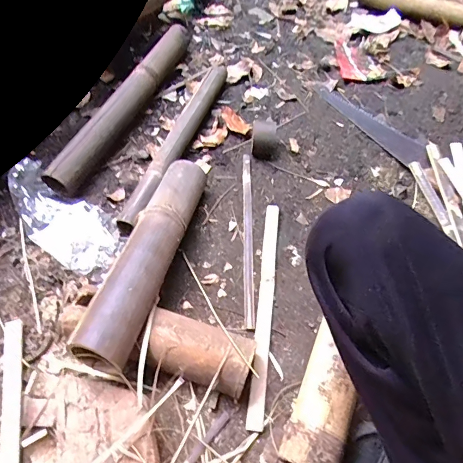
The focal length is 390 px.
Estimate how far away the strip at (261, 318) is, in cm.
65.7
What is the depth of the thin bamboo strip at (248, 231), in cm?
74.3
